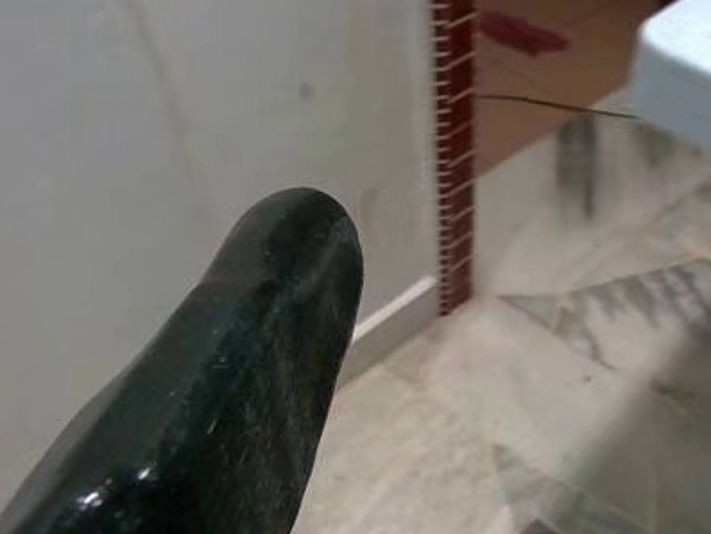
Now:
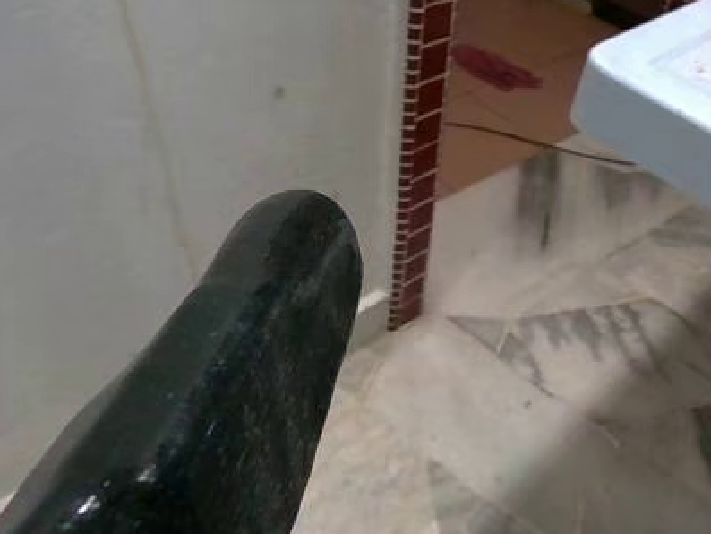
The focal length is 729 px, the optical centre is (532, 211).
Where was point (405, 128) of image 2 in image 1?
[439, 112]
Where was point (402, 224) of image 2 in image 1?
[444, 210]
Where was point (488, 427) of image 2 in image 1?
[550, 406]
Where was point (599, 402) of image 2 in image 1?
[660, 370]
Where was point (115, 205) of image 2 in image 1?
[156, 224]
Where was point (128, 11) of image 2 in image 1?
[144, 26]
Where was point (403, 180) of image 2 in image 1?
[442, 165]
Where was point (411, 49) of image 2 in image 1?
[437, 30]
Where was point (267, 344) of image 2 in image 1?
on the gripper
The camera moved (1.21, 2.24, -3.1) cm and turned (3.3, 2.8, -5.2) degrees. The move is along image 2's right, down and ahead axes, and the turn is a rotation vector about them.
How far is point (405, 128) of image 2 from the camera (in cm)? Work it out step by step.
Same point in image 1: (439, 112)
Lens distortion: small
Corrected for the turn = (439, 112) rotated by (-3.3, -2.8, 5.2) degrees = (411, 144)
Parallax in y = 144 - 128 = 16 px
Pixels from centre = 144 - 211 = -67 px
Depth = (focal length * move down - pixels from centre * move ahead) / parallax = (729 * 2.24 - (-67) * (-3.1)) / 16 = (1632.96 - 207.7) / 16 = 1425.26 / 16 = 89.1 cm
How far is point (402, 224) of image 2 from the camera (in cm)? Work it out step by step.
Same point in image 1: (444, 210)
Lens distortion: small
Corrected for the turn = (444, 210) rotated by (-3.3, -2.8, 5.2) degrees = (406, 242)
Parallax in y = 242 - 224 = 18 px
Pixels from centre = 242 - 211 = 31 px
Depth = (focal length * move down - pixels from centre * move ahead) / parallax = (729 * 2.24 - 31 * (-3.1)) / 18 = (1632.96 - (-96.1)) / 18 = 1729.06 / 18 = 96.1 cm
